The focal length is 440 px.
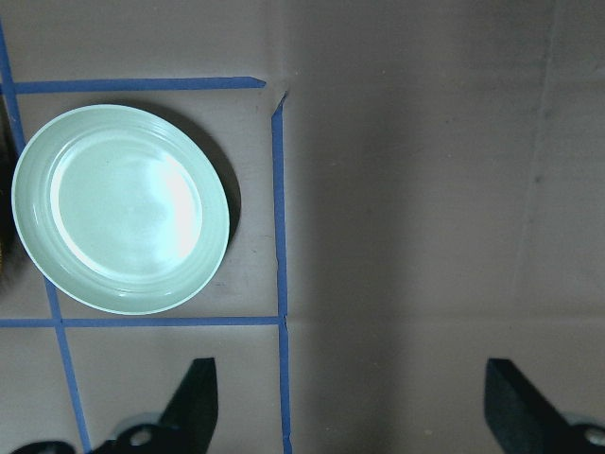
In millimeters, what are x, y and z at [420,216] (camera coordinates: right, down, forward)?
(106, -10, 429)

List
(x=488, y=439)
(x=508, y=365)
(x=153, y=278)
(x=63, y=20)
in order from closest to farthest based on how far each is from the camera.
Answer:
(x=508, y=365)
(x=63, y=20)
(x=153, y=278)
(x=488, y=439)

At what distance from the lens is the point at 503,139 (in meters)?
0.41

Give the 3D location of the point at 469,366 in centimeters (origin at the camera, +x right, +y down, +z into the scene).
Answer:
(17.5, 15.5, 48.8)

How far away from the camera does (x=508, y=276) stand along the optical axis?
0.45m

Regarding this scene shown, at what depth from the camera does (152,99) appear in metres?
0.39

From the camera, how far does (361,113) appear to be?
0.40 metres

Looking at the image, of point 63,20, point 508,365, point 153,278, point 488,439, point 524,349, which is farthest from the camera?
point 488,439

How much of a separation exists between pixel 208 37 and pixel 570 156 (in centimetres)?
34.5

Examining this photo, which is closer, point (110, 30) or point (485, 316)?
point (110, 30)

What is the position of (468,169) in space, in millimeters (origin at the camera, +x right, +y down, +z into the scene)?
(148, -53, 415)

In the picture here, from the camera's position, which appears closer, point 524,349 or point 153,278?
point 153,278

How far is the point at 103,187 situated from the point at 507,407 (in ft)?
1.29

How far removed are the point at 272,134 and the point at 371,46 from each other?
0.12 m

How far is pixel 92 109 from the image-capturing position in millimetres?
375

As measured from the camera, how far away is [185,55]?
382 millimetres

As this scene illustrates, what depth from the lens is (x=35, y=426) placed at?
0.51 metres

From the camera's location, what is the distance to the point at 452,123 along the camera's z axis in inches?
15.78

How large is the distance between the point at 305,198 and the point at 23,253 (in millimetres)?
288

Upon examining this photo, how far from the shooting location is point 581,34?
0.38 m

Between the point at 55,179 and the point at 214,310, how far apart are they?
0.20 metres

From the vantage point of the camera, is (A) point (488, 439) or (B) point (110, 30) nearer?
(B) point (110, 30)

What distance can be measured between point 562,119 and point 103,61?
41.2cm
